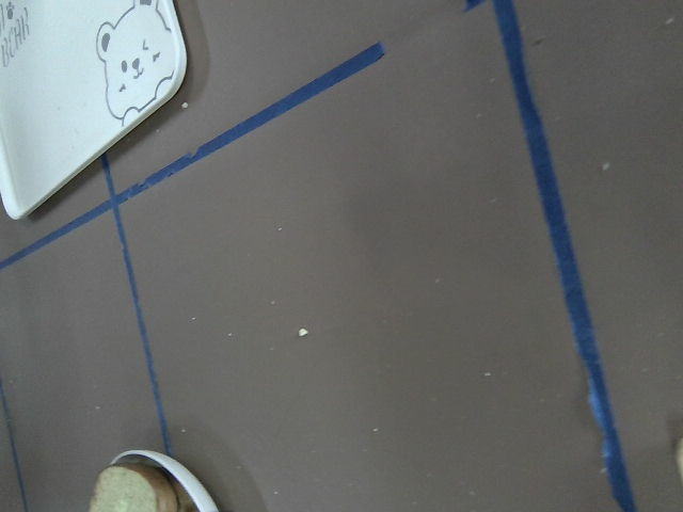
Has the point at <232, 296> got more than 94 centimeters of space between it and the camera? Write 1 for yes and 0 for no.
0
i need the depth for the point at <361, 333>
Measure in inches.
13.3 inches
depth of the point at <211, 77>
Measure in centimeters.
39.2 centimeters
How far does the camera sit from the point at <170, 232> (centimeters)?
44.5 centimeters
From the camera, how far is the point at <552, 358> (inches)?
10.5 inches
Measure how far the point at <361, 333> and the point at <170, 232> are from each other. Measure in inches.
8.4 inches
